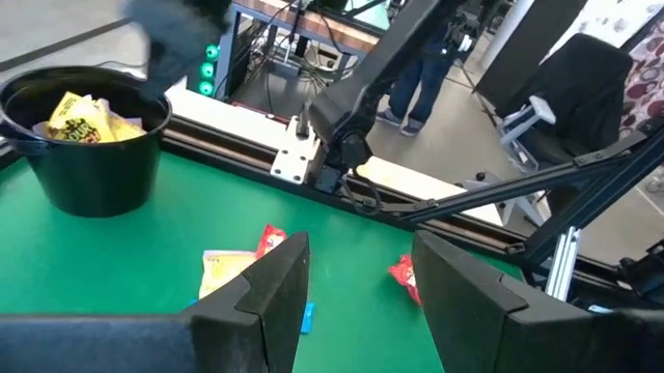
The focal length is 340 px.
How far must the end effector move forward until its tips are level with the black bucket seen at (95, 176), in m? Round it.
0.21 m or so.
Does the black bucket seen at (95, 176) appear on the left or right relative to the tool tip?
The black bucket seen at (95, 176)? left.
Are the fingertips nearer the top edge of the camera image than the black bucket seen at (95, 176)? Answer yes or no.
No.
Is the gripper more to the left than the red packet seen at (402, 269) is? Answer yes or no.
yes
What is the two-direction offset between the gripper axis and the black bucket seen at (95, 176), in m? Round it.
The gripper should go 0.24 m left and 0.04 m down.
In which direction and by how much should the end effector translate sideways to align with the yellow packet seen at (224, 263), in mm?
Looks like 133 mm left.
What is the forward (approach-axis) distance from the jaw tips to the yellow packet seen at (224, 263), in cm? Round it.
23 cm.
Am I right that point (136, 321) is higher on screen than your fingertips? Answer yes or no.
No.
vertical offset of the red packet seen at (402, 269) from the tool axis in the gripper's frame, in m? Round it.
The up/down move of the end effector in its own frame that lines it up with the red packet seen at (402, 269) is 0.19 m down.
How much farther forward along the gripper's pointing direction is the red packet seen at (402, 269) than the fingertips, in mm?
Looks like 277 mm.
